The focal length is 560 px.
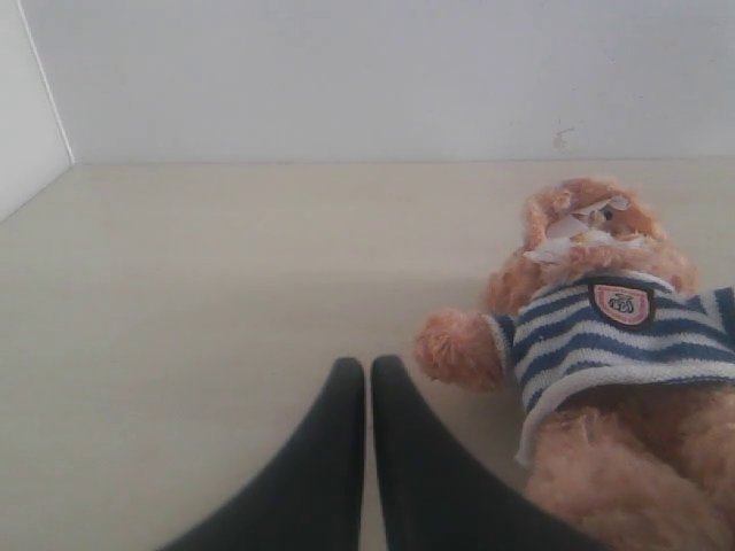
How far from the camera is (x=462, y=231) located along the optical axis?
1.742 ft

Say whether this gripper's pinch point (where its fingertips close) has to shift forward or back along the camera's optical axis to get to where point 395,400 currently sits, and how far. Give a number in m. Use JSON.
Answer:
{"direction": "back", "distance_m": 0.024}

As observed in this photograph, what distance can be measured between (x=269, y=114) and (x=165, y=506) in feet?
1.472

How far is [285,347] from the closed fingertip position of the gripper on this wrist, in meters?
0.292

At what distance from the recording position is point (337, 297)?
0.450 meters

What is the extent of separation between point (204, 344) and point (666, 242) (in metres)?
0.317

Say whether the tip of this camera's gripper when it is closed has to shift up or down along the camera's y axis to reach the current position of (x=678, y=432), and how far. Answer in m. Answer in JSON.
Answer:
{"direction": "down", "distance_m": 0.050}

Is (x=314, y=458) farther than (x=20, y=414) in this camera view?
No

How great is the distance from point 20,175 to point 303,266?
0.362 meters

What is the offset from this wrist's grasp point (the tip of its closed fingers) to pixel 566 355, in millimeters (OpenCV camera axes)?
(98, 20, 162)

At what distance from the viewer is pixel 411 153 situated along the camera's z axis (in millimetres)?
660

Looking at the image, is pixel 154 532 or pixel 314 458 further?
pixel 154 532

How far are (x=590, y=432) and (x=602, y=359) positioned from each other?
0.034 m

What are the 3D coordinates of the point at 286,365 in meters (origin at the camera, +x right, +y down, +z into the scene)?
(-0.054, 0.079, 0.388)

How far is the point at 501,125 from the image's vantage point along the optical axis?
63.9cm

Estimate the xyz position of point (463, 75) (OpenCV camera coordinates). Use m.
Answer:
(0.106, -0.189, 0.614)

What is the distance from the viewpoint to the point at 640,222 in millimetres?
364

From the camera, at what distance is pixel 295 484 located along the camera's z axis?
71 mm

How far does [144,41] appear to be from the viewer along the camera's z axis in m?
0.612

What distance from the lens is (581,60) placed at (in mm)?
601

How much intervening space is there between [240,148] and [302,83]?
10.9cm

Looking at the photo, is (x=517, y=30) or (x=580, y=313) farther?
(x=517, y=30)

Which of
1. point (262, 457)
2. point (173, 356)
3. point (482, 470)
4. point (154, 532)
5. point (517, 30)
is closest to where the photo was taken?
point (482, 470)

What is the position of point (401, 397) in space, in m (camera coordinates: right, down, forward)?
(0.006, 0.025, 0.096)

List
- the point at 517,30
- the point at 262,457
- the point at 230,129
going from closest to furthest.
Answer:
the point at 262,457 → the point at 517,30 → the point at 230,129

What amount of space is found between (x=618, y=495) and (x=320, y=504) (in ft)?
0.653

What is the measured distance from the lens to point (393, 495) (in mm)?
72
